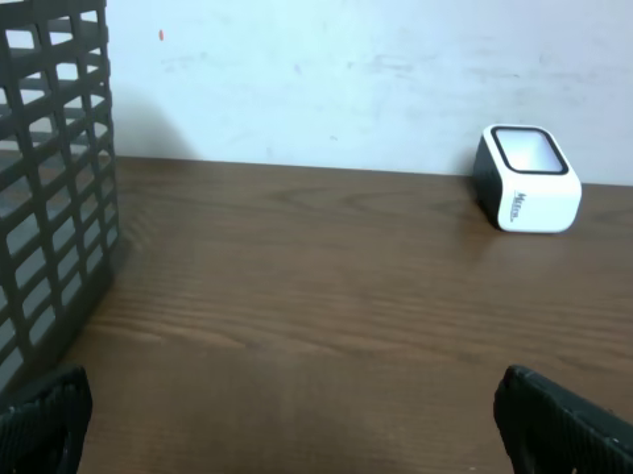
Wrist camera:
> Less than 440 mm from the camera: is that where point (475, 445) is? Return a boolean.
true
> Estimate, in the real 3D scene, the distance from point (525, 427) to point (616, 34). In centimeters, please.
approximately 63.1 cm
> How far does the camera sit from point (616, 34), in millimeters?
approximately 544 mm
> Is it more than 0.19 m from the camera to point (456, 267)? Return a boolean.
true
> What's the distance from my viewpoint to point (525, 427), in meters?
approximately 0.087 m
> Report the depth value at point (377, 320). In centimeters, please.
approximately 35.4 cm
